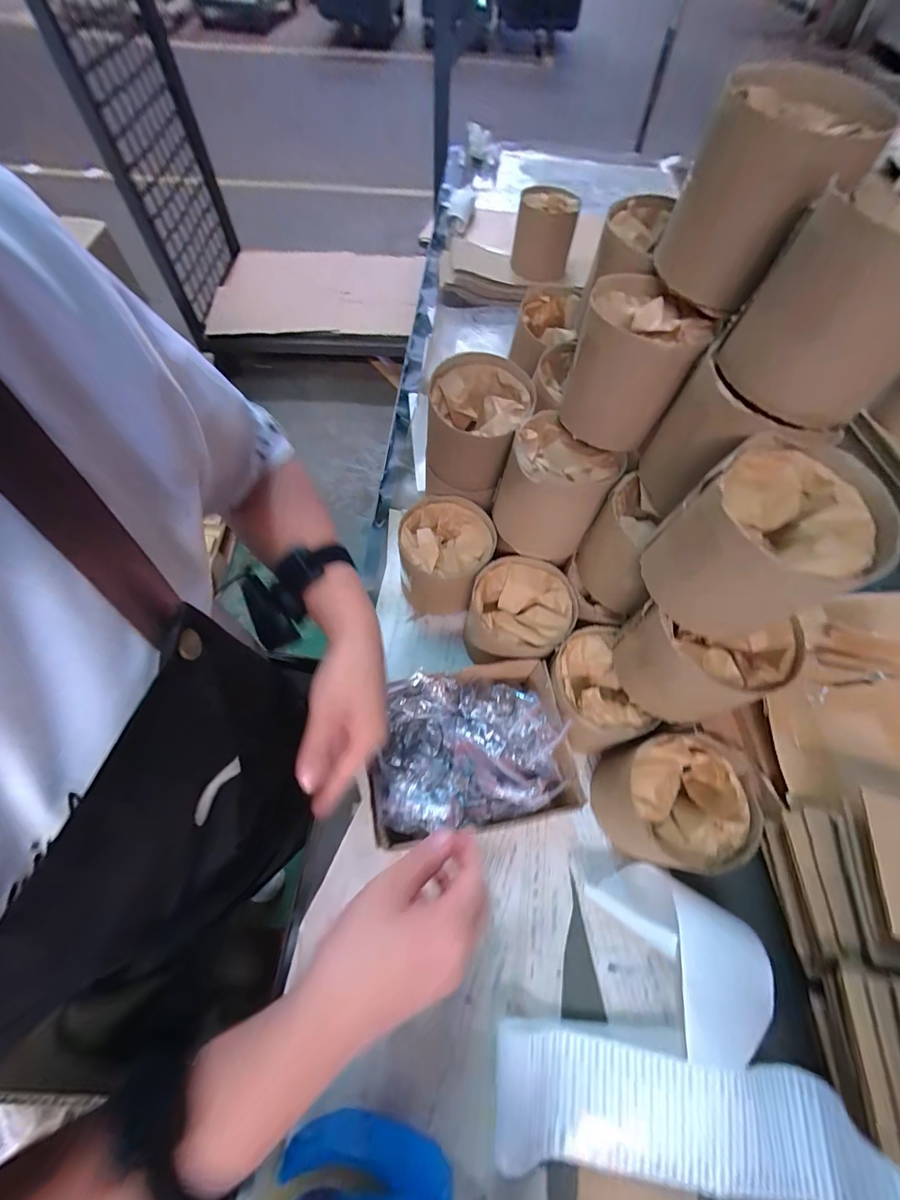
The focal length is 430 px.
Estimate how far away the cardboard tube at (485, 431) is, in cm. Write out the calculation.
Endpoints: (485, 353), (486, 510)
Physical size ~ 19.5 cm
Apparent size = sqrt((486 - 485)**2 + (510 - 353)**2) = 157 px
Distance from the camera = focal length * physical size / apparent size = 430 * 19.5 / 157 = 53.4 cm
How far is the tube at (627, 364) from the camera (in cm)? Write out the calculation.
Endpoints: (667, 292), (572, 437)
Physical size ~ 17.9 cm
Apparent size = sqrt((667 - 572)**2 + (437 - 292)**2) = 173 px
Distance from the camera = focal length * physical size / apparent size = 430 * 17.9 / 173 = 44.5 cm
